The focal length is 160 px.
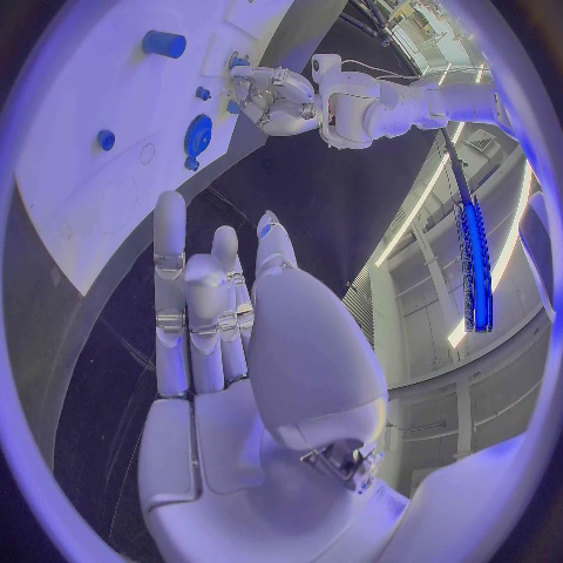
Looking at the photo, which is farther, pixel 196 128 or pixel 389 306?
pixel 389 306

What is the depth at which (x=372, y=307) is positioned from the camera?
1640 millimetres

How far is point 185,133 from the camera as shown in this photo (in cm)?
17.8

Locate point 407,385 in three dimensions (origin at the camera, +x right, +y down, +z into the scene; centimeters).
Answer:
(149.3, 95.0, 127.4)

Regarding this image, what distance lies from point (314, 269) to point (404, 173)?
97.0 cm

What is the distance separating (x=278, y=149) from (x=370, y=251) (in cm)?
95.4

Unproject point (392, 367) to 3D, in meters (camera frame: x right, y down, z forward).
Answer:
(1.434, 0.858, 1.527)

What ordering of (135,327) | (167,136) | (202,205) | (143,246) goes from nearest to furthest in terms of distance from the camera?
(167,136) < (143,246) < (135,327) < (202,205)

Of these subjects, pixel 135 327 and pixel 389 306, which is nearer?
pixel 135 327

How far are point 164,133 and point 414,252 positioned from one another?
3499 millimetres

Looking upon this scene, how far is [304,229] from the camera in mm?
1102

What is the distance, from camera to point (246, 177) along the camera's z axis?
91.7cm

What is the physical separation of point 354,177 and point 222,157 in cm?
93.9

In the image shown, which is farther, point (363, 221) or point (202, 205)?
point (363, 221)

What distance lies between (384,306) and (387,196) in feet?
4.428

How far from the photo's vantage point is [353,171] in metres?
0.903

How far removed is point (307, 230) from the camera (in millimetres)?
1108

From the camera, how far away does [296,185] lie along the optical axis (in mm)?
962

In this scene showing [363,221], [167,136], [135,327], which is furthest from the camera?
[363,221]

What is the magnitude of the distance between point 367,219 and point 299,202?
1.797ft

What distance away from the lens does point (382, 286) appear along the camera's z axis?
2054mm

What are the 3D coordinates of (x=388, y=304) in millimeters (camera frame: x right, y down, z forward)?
(1675, 279, 1991)

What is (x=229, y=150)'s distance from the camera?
372 mm
